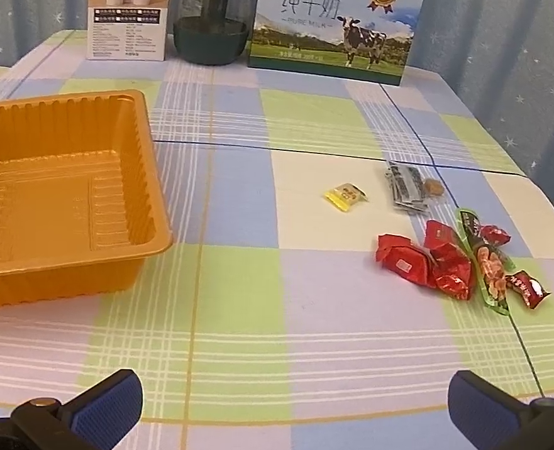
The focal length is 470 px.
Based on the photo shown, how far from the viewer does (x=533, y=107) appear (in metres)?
0.945

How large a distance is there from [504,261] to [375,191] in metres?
0.166

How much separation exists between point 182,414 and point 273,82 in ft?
1.844

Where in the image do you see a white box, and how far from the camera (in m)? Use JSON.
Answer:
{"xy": [129, 14], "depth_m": 0.680}

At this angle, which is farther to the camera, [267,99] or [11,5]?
[11,5]

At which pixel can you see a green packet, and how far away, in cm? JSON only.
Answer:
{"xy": [488, 265], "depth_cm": 41.4}

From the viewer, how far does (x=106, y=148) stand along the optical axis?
510 millimetres

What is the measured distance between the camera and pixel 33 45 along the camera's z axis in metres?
1.178

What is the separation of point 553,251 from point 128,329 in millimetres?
481

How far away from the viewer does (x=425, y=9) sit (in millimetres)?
883

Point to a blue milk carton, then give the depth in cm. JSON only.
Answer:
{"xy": [337, 26], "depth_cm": 73.3}

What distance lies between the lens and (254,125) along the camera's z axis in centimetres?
60.5

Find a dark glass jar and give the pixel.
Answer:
(214, 17)

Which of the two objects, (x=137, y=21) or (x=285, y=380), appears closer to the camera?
(x=285, y=380)

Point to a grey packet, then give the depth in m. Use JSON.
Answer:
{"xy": [406, 186], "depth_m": 0.512}

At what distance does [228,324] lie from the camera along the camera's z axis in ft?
1.172

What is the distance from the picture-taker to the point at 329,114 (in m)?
0.663

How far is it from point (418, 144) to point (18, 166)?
51.9 centimetres

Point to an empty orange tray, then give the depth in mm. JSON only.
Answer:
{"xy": [38, 202], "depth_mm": 430}

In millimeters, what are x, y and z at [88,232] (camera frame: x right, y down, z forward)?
(-173, 5, 408)

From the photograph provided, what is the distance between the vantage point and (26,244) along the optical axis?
0.386m

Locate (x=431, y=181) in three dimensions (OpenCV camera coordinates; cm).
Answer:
(18.6, -5.5, 54.9)

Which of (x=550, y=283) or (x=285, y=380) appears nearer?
(x=285, y=380)
